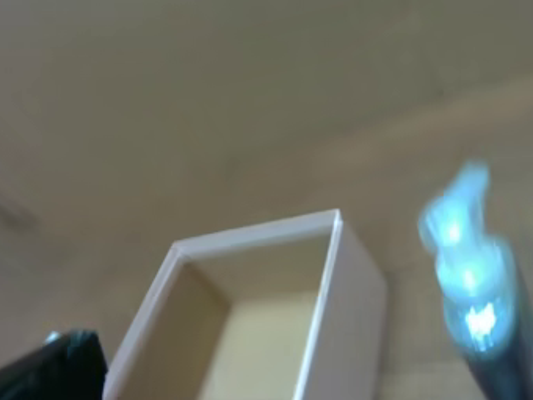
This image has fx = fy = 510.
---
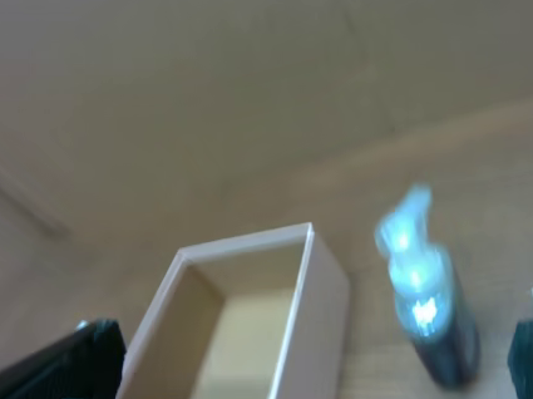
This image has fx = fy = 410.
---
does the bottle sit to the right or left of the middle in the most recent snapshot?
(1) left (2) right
(2)
